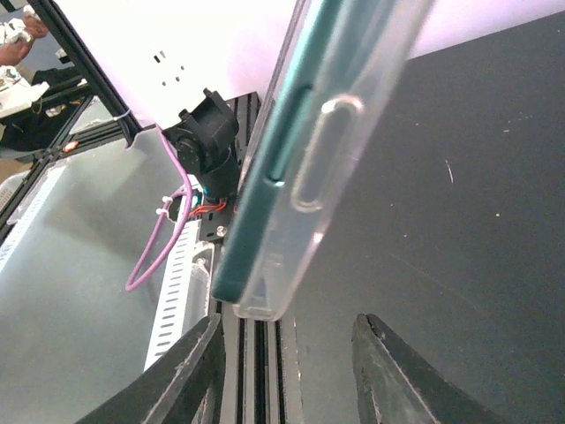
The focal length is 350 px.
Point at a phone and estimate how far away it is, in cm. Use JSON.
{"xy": [354, 44], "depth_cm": 4.4}
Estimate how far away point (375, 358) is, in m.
0.07
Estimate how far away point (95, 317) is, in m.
0.45
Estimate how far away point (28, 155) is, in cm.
143.2
